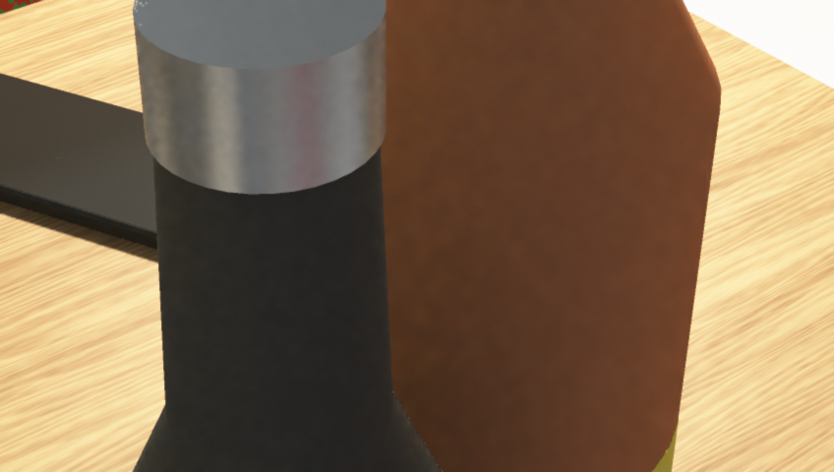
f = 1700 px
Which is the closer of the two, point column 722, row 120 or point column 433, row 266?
point column 433, row 266
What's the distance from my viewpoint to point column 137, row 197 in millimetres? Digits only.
679
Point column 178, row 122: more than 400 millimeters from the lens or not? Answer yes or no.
no
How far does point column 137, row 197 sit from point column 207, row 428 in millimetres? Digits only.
465
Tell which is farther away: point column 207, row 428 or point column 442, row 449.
point column 442, row 449
